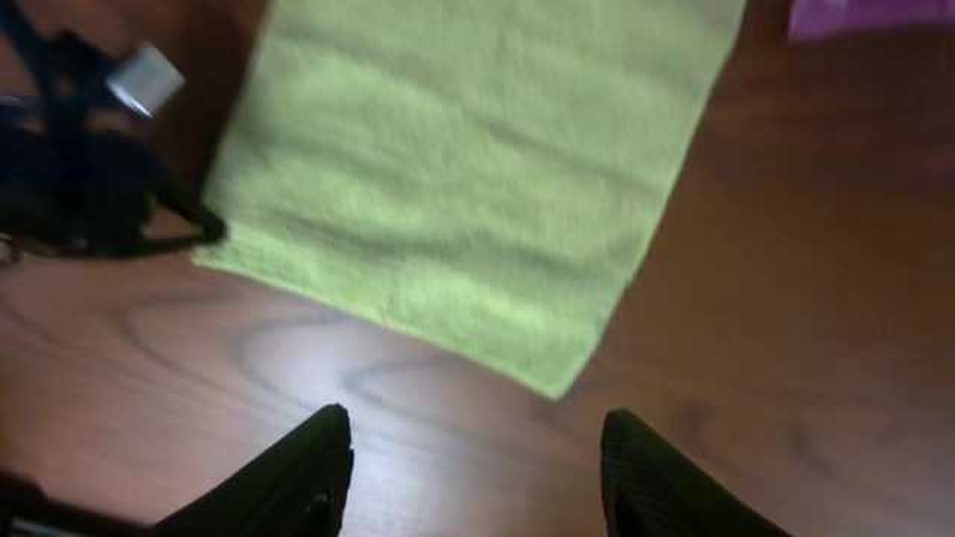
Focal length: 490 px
<question>How far in front of the end effector tip, along its axis, is the purple cloth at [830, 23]?</question>
<answer>26.6 centimetres in the pointing direction.</answer>
<question>Forward distance along the gripper's pointing direction, fingertips to the small white tag?</question>
<answer>Estimated 23.3 centimetres.</answer>
<question>Before grasping the purple cloth, should you move the gripper right? Answer yes or no.</question>
<answer>Yes.</answer>
<question>Is moving up or moving down in the wrist cam view what aims the gripper at the small white tag?</question>
<answer>I'd say up.</answer>
<question>Am I to the right of the small white tag, meaning I should slide left? Answer yes or no.</question>
<answer>Yes.</answer>
<question>What is the up/down distance the TCP must travel in the tool frame to align with the purple cloth?</question>
<answer>Just 8.5 centimetres up.</answer>
